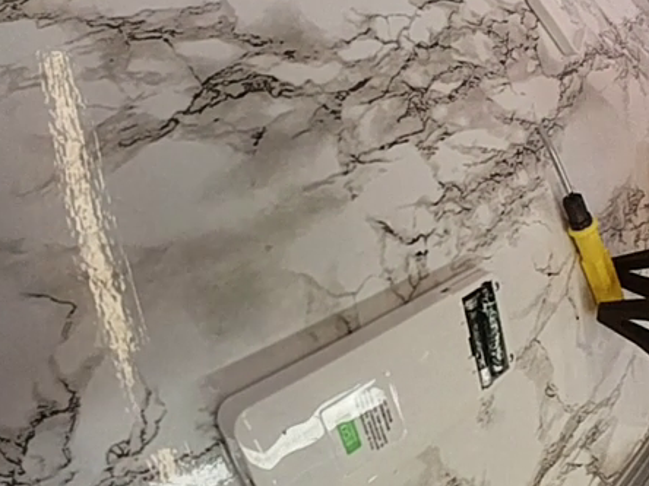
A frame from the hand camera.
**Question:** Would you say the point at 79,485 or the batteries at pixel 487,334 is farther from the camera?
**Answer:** the batteries at pixel 487,334

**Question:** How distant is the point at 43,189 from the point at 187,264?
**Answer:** 0.052 m

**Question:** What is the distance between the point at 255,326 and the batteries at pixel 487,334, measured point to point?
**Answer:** 0.105 m

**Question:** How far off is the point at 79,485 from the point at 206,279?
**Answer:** 0.079 m

